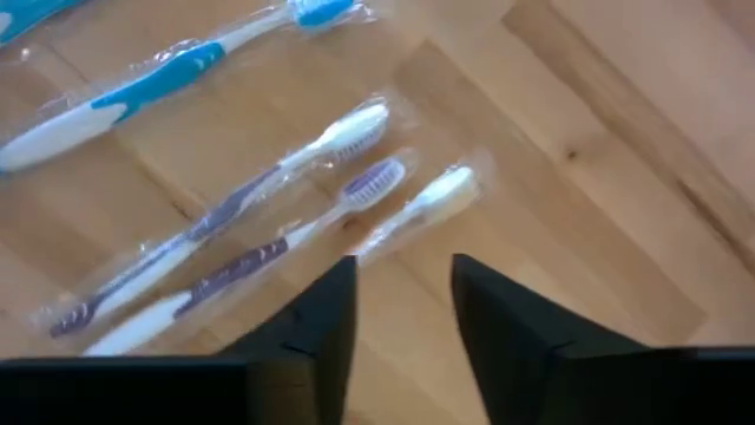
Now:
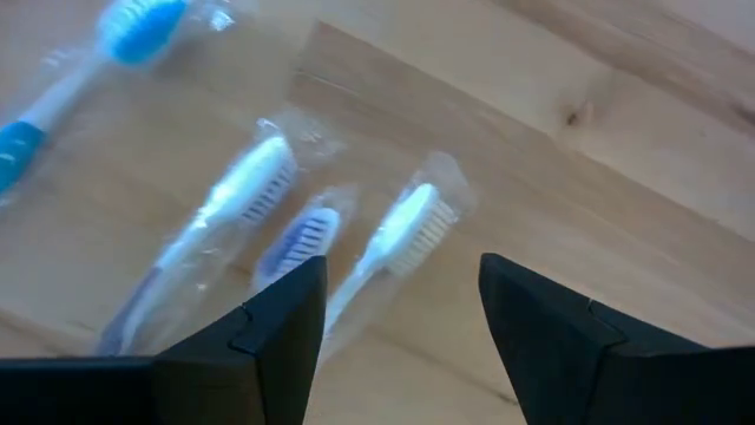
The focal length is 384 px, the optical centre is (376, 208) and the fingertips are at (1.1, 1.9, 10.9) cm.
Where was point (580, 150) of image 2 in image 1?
[572, 179]
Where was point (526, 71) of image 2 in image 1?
[551, 113]
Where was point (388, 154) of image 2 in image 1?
[448, 139]
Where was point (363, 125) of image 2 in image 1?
[437, 115]
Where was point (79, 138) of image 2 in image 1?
[247, 67]
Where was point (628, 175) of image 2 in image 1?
[599, 206]
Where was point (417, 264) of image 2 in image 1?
[442, 221]
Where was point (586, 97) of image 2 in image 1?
[585, 143]
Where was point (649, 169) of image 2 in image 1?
[615, 207]
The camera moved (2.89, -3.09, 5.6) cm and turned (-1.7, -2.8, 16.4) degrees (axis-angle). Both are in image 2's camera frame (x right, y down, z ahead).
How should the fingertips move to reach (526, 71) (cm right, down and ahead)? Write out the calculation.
Same point in image 1: (551, 113)
Lens distortion: small
With the camera's turn undone = (551, 113) rotated by (1.7, 2.8, -16.4) degrees = (539, 49)
Parallax in y = 49 - 71 = -22 px
Pixels from centre = 49 - 208 = -159 px
Depth = (focal length * move down - pixels from centre * move ahead) / parallax = (384 * (-3.09) - (-159) * 5.6) / (-22) = (-1186.56 - (-890.4)) / (-22) = -296.16 / (-22) = 13.5 cm
Right of the camera = (x - centre x) * depth / focal length = (526 - 376) * 13.5 / 384 = 5.3 cm
Down from the camera = (y - centre y) * depth / focal length = (71 - 208) * 13.5 / 384 = -4.8 cm
From the fingertips = (right, down, depth) - fingertips = (5.3, -4.8, 13.5) - (1.1, 1.9, 10.9) = (4.2, -6.7, 2.6) cm
If I closed now, would that point be between the fingertips? no
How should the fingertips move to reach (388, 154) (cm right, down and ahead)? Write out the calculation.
Same point in image 1: (448, 139)
Lens distortion: small
With the camera's turn undone = (448, 139) rotated by (1.7, 2.8, -16.4) degrees = (443, 106)
Parallax in x = 443 - 388 = 55 px
Pixels from centre = 443 - 376 = 67 px
Depth = (focal length * move right - pixels from centre * move ahead) / parallax = (384 * 2.89 - 67 * 5.6) / 55 = (1109.76 - 375.2) / 55 = 734.56 / 55 = 13.4 cm
Right of the camera = (x - centre x) * depth / focal length = (388 - 376) * 13.4 / 384 = 0.4 cm
Down from the camera = (y - centre y) * depth / focal length = (154 - 208) * 13.4 / 384 = -1.9 cm
From the fingertips = (right, down, depth) - fingertips = (0.4, -1.9, 13.4) - (1.1, 1.9, 10.9) = (-0.7, -3.8, 2.5) cm
If I closed now, would that point be between the fingertips? no
